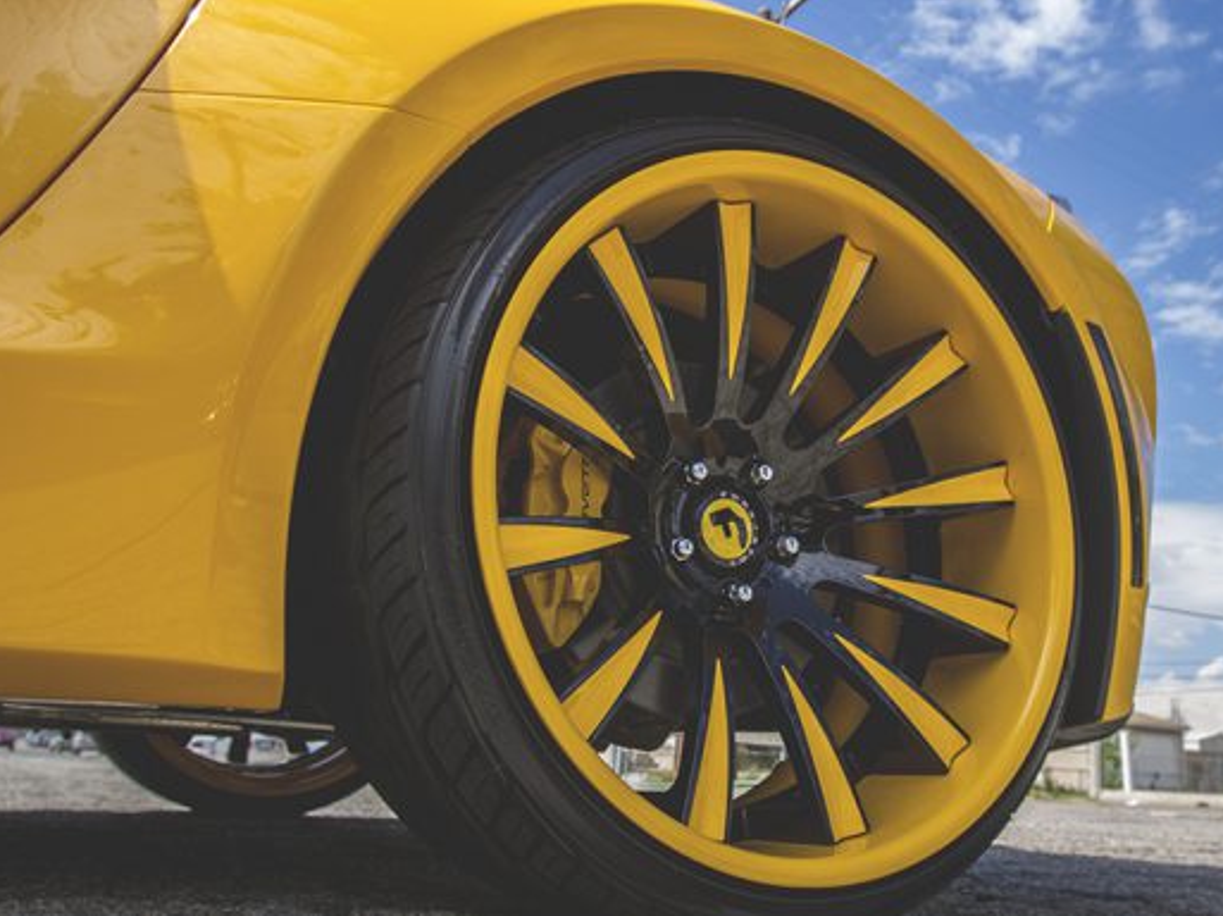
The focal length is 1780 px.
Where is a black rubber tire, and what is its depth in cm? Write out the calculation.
Position in the image: (213, 795)
Edge pixels: (96, 745), (361, 788)
Size in the image = sqrt((361 - 96)^2 + (788 - 745)^2) = 268 px
Real size ≈ 53.9 cm
Distance = focal length * real size / size in the image = 1780 * 53.9 / 268 = 358.0 cm
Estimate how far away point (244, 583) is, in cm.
168.5
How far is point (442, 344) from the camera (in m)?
1.767
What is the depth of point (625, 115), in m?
1.999
